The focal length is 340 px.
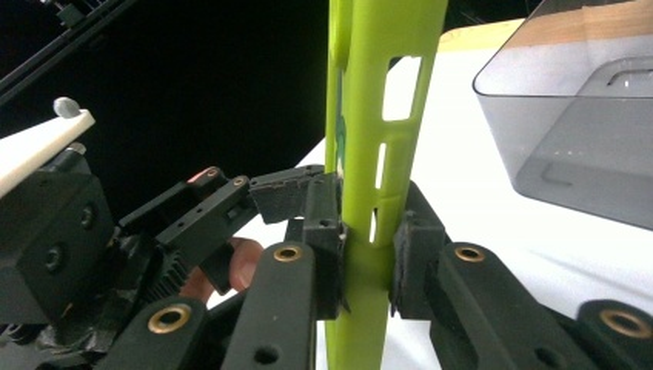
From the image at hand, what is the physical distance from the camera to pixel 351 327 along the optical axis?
93mm

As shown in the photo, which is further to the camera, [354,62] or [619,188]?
[619,188]

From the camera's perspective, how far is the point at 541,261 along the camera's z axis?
215 mm

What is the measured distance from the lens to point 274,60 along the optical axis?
36.75 inches

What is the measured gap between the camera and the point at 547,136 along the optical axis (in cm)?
19.4

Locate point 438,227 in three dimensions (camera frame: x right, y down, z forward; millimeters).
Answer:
(25, 10, 74)

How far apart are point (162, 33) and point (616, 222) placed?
2.937 feet

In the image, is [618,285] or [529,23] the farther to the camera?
[529,23]

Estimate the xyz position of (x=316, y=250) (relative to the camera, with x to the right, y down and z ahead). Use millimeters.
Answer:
(-2, 15, 75)

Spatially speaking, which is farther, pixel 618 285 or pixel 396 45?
pixel 618 285

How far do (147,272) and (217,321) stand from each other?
87mm

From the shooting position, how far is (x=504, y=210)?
25.5 centimetres

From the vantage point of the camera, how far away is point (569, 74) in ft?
0.918

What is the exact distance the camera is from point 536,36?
0.239 m

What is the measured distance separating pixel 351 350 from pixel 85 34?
886 mm

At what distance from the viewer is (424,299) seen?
7.9 centimetres

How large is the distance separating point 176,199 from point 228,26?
826 mm
